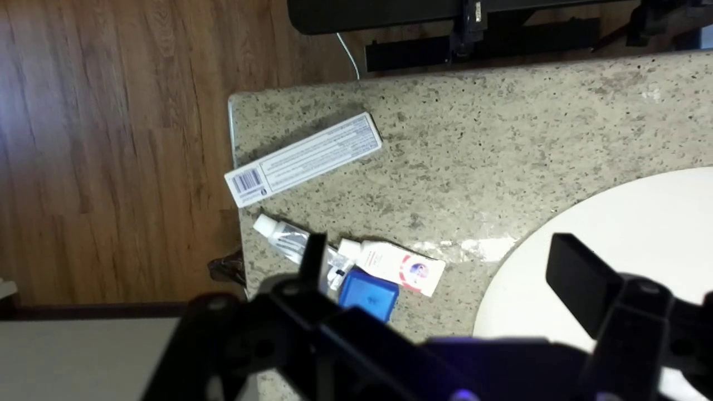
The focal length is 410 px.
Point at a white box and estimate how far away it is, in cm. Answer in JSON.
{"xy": [347, 141], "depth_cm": 35.4}
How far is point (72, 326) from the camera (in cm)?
129.7
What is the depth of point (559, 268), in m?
0.151
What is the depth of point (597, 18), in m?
1.059
